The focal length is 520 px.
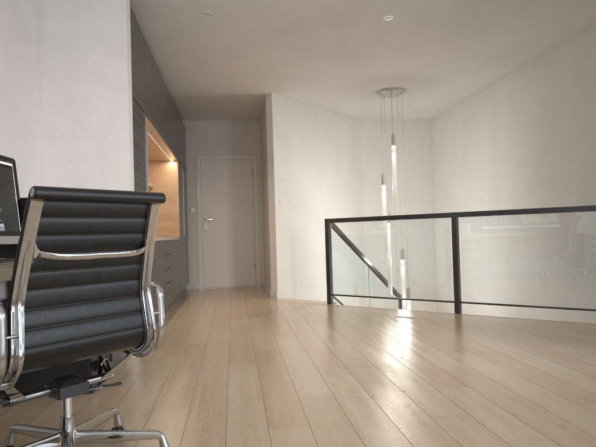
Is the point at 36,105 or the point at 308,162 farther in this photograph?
the point at 308,162

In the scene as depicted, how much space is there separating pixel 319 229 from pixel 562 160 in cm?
338

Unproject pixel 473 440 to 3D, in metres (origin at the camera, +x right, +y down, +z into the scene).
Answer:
(0.69, 0.85, 2.03)

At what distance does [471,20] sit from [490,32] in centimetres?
42

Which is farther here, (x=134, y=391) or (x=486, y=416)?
(x=134, y=391)

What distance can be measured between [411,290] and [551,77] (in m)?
2.69

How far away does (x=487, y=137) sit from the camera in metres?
6.84

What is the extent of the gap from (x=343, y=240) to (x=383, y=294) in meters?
0.78

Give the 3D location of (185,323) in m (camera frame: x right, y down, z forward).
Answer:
(-1.08, 0.97, 4.97)

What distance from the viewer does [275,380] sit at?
2.95m

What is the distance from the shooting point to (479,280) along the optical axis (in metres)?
4.99

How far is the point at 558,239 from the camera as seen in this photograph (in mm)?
4556

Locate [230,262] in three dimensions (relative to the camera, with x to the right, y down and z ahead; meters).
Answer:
(-1.08, 0.63, 8.29)

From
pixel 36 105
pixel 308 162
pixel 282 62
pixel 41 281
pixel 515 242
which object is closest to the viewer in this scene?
pixel 41 281

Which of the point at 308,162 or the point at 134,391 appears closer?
the point at 134,391

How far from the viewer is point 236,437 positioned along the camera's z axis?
213cm

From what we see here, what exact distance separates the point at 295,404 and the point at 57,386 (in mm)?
1165

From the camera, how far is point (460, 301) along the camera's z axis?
16.7ft

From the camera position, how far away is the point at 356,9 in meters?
4.32

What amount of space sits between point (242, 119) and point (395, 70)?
3.03m

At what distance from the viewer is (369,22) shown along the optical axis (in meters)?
4.60

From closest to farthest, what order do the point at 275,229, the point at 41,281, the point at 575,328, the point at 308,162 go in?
the point at 41,281
the point at 575,328
the point at 275,229
the point at 308,162

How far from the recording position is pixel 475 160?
7188 millimetres
